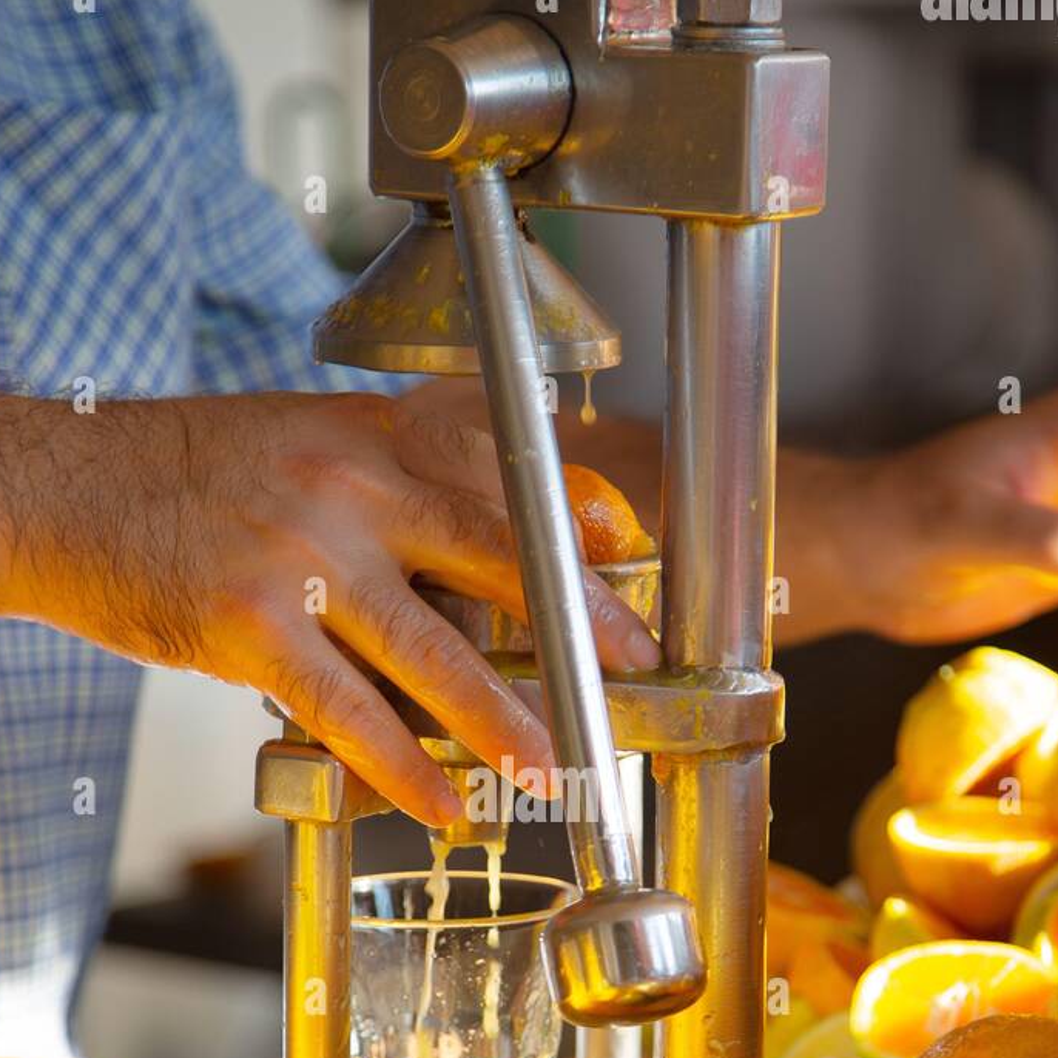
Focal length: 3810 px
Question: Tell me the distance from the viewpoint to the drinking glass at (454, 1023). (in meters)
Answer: About 1.312 meters.

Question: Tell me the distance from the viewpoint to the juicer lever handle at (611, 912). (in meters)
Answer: About 0.990 meters.

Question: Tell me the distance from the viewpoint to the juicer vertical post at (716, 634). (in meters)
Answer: About 1.123 meters.

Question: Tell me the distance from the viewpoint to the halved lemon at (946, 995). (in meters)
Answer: About 1.311 meters.

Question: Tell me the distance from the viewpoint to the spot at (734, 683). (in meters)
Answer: About 1.116 meters.

